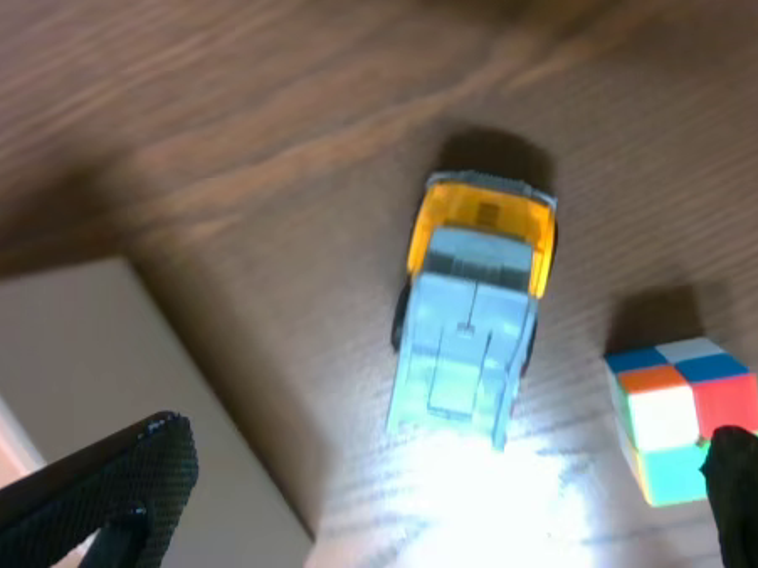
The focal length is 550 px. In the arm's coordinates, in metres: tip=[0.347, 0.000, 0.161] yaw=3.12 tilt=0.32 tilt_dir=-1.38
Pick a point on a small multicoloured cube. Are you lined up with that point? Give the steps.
Small multicoloured cube: at (683, 389)
Where the gripper would land: (466, 331)
Error right in the image ≈ 0.085 m
Error up in the image ≈ -0.028 m
Image right, in the arm's axes = (cos(yaw), sin(yaw)) = (cos(3.12), sin(3.12)) = (-1.000, 0.022)
Image up, in the arm's axes = (-sin(yaw), cos(yaw)) = (-0.022, -1.000)
Move = error right * image right + error up * image up = 0.085 * (-1.000, 0.022) + (-0.028) * (-0.022, -1.000) = (-0.084, 0.030) m
Goal = tip + move = (0.347, 0.000) + (-0.084, 0.030) = (0.263, 0.030) m
Distance to move = sqrt((-0.084)^2 + 0.030^2) = 0.089 m
Lined up (within 0.02 m)? 0.089 >= 0.02, so no
